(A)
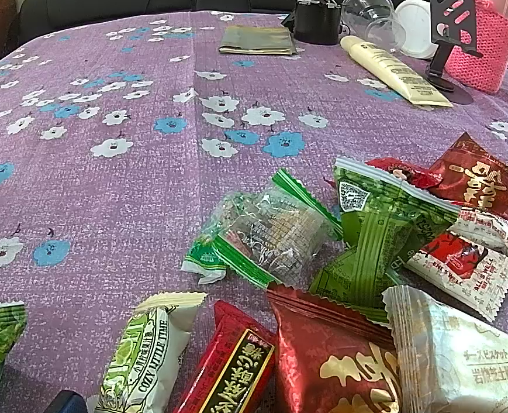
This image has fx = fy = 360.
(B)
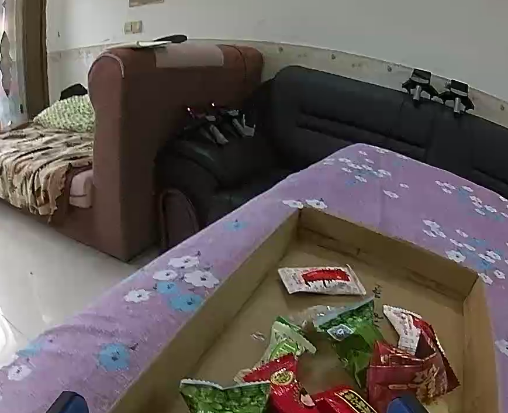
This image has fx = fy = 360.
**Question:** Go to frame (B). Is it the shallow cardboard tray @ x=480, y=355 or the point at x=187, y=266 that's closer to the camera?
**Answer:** The shallow cardboard tray @ x=480, y=355

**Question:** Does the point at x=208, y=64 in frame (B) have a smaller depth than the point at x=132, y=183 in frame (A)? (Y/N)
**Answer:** N

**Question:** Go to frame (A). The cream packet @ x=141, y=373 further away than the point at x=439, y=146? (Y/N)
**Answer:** N

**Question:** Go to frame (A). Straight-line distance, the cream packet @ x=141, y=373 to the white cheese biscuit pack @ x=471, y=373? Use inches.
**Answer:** Roughly 4in

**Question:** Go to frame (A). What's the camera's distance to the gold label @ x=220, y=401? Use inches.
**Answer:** Roughly 3in

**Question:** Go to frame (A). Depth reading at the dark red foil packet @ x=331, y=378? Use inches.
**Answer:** Roughly 3in

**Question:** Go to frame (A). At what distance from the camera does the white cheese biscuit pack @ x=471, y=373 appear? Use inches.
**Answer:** Roughly 4in

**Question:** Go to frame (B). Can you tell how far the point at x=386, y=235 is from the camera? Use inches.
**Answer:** Roughly 14in

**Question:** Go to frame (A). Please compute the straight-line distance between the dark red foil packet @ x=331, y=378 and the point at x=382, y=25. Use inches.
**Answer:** Roughly 18in

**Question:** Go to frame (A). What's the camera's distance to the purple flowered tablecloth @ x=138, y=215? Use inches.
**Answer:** Roughly 7in

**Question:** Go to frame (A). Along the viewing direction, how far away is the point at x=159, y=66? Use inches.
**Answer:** Roughly 13in

